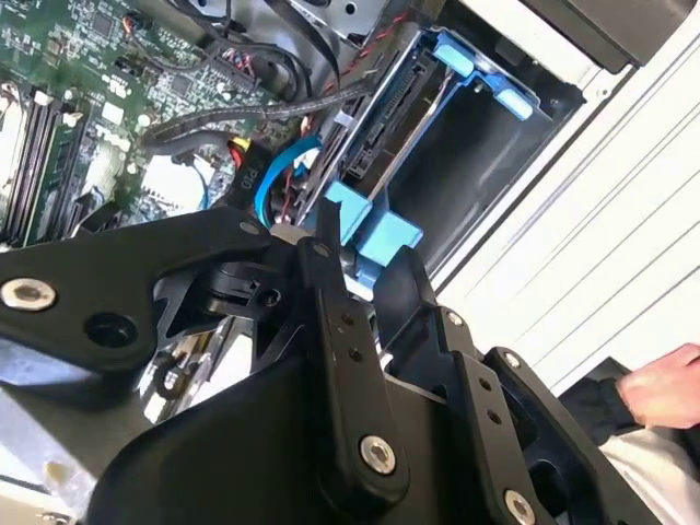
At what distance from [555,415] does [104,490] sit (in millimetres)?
93

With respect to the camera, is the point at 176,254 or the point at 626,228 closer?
the point at 176,254

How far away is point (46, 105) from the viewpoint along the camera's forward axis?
0.995 ft

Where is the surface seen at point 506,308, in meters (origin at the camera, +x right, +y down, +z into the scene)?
(0.153, 0.047, 0.418)

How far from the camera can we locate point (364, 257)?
218 millimetres

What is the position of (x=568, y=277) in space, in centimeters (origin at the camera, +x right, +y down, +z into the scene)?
(20.2, 1.5, 39.7)

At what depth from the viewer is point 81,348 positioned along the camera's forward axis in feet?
0.204

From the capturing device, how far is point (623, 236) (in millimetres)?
375

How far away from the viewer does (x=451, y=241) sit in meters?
0.214

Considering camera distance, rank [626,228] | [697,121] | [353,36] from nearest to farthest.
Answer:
[353,36], [697,121], [626,228]

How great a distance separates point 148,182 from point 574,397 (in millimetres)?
601

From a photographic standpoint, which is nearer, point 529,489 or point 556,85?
point 529,489

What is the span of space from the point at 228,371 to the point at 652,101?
352 millimetres

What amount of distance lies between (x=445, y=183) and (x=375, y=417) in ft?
0.682

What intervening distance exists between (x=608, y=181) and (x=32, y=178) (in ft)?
1.495

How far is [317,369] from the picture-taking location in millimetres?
80

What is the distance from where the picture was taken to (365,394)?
0.246 feet

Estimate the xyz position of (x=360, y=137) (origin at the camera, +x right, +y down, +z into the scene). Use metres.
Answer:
(0.005, -0.055, 0.194)

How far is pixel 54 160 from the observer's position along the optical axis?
31.7 cm

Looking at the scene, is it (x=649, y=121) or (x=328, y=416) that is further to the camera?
(x=649, y=121)

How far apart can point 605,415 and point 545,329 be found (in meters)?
0.282

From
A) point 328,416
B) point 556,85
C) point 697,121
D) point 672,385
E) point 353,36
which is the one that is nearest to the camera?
point 328,416

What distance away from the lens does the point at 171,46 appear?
29.4cm
